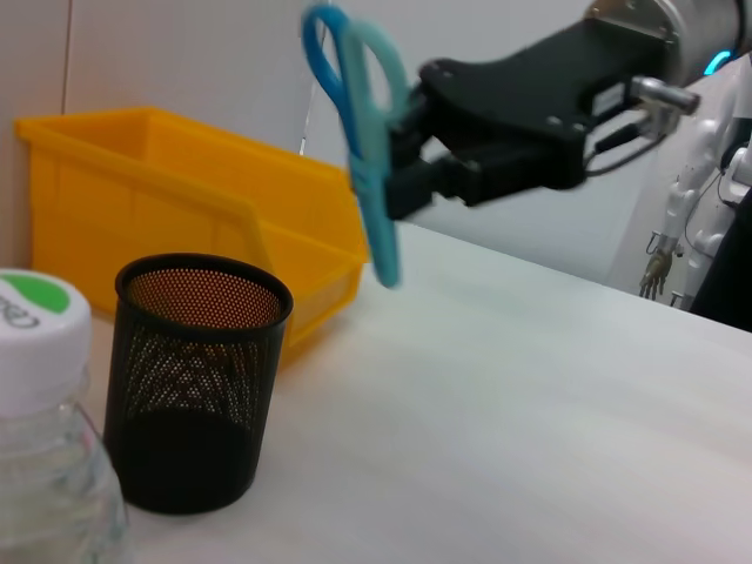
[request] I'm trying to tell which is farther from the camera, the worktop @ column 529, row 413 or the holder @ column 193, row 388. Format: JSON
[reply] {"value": "worktop"}
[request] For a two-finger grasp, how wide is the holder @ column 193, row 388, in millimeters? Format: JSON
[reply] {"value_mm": 75}
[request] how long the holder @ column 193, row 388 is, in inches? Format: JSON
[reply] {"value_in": 5.1}
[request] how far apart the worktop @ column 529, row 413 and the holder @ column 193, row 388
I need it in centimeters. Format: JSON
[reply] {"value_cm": 27.8}
